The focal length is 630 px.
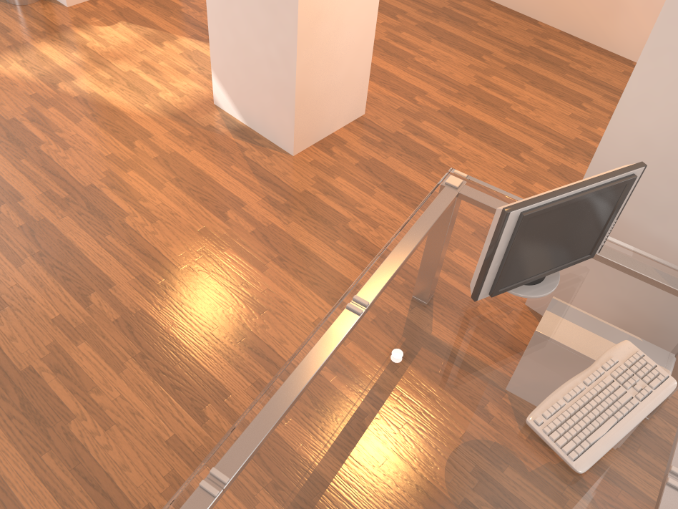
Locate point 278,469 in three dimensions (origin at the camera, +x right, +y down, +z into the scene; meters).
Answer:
(-0.15, 0.54, 1.58)

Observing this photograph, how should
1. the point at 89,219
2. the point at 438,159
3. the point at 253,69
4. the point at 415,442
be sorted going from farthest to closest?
1. the point at 438,159
2. the point at 253,69
3. the point at 89,219
4. the point at 415,442

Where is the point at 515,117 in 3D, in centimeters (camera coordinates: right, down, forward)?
(113, -87, 407)

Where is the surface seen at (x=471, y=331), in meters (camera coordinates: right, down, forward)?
(0.40, 0.23, 1.93)

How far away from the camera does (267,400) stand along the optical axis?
1.71m

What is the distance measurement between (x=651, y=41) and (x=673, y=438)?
47.2 inches

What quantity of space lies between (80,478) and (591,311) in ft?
6.09

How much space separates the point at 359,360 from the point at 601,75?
3.61 meters

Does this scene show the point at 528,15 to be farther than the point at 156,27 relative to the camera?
Yes

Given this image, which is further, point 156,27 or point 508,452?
point 156,27

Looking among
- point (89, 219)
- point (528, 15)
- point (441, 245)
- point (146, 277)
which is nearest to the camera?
point (441, 245)

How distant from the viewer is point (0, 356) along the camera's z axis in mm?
2587

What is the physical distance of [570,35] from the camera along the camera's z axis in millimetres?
4907

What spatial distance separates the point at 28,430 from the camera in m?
2.38

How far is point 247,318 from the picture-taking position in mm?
2819

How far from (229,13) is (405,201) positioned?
1377 millimetres

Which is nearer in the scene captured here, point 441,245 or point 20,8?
point 441,245

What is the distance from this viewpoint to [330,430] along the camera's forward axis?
1666 millimetres

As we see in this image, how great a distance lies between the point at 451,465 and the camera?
163 cm

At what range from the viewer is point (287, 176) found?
3.51 m

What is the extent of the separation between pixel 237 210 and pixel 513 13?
3.14 metres

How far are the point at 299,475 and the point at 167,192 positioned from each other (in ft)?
6.99

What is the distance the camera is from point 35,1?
462 cm
